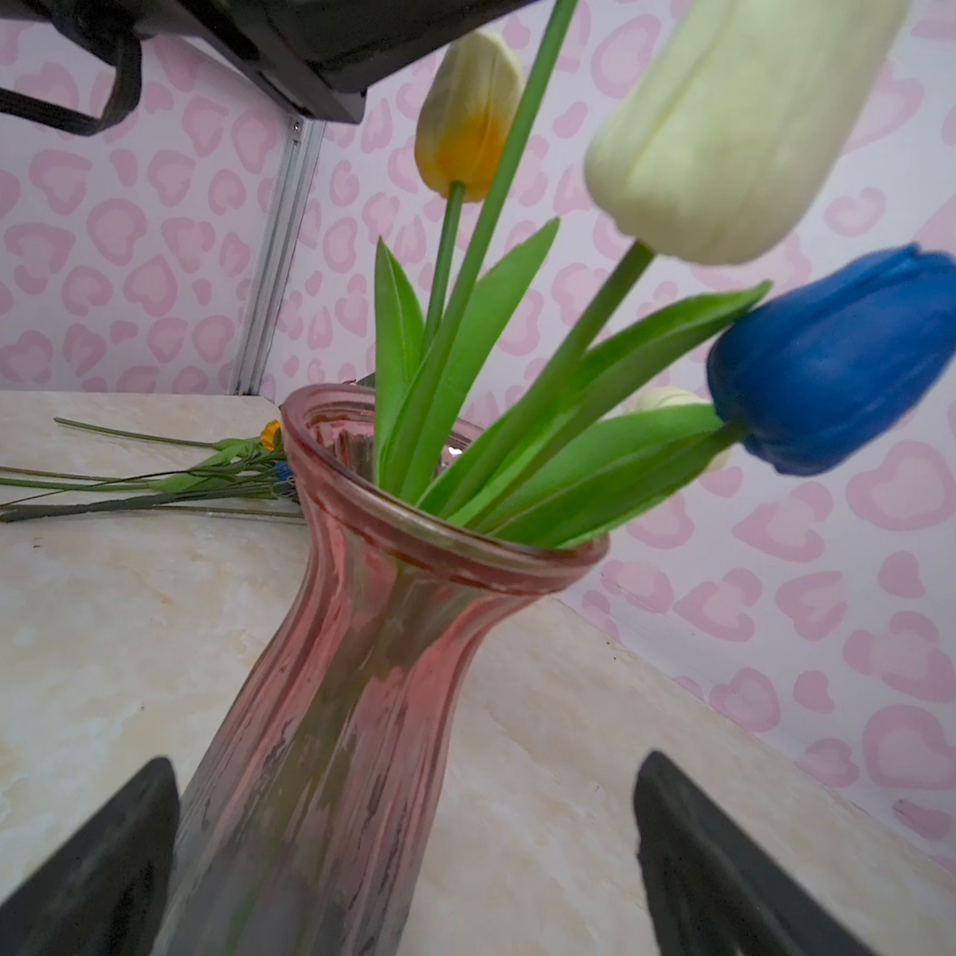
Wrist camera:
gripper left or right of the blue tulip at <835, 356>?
Left.

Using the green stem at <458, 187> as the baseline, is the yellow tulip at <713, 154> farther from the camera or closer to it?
Closer.

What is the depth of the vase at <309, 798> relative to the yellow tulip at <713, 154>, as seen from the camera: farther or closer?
Farther.

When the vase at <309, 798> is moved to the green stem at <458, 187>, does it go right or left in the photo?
Right.

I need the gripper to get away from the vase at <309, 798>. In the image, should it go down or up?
Up.

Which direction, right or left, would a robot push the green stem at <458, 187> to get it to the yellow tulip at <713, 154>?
Right.

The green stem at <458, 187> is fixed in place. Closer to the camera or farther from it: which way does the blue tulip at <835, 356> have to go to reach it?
Farther.

